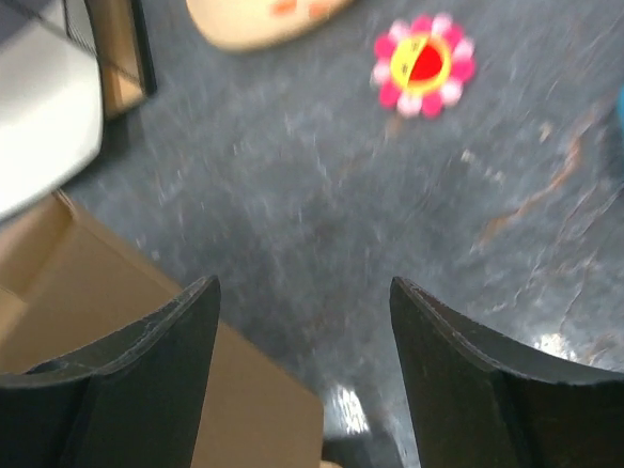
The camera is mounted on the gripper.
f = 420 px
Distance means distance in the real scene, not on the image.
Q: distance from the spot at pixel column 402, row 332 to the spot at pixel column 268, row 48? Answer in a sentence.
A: From the spot at pixel column 402, row 332 to the spot at pixel column 268, row 48 it is 299 millimeters.
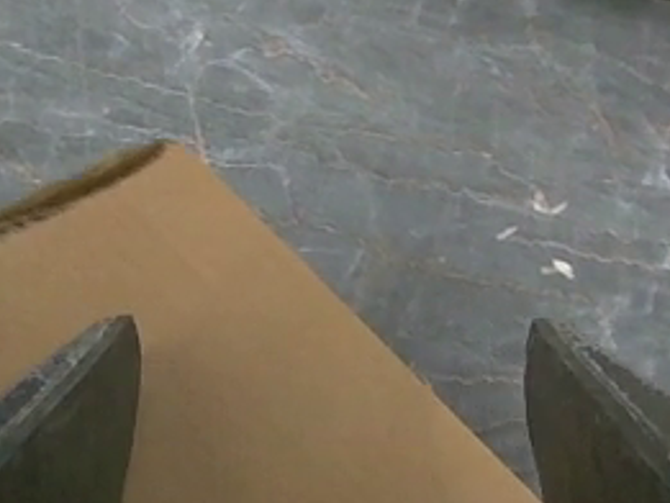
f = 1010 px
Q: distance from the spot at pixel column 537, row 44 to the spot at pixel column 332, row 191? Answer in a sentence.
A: From the spot at pixel column 537, row 44 to the spot at pixel column 332, row 191 it is 100 millimeters.
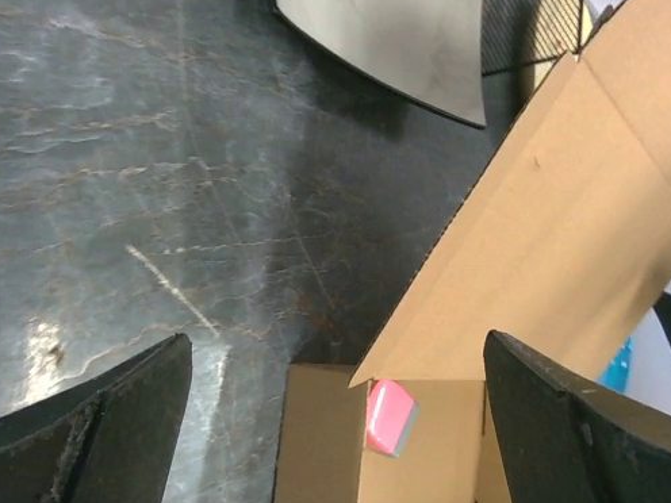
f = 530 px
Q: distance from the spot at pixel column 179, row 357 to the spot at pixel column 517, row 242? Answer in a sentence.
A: From the spot at pixel column 179, row 357 to the spot at pixel column 517, row 242 it is 188 millimeters.
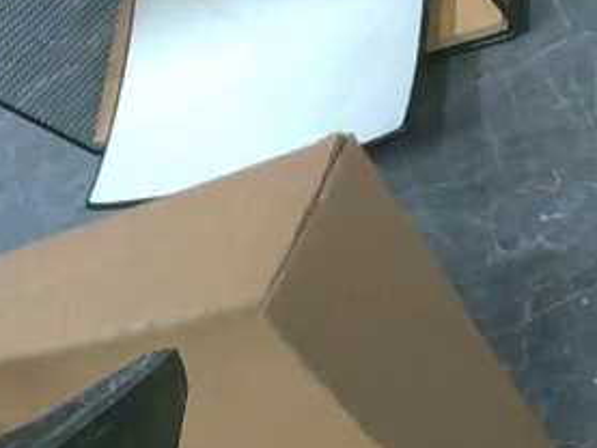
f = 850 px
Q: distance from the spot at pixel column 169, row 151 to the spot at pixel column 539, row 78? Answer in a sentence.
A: From the spot at pixel column 169, row 151 to the spot at pixel column 539, row 78 it is 205 millimeters.
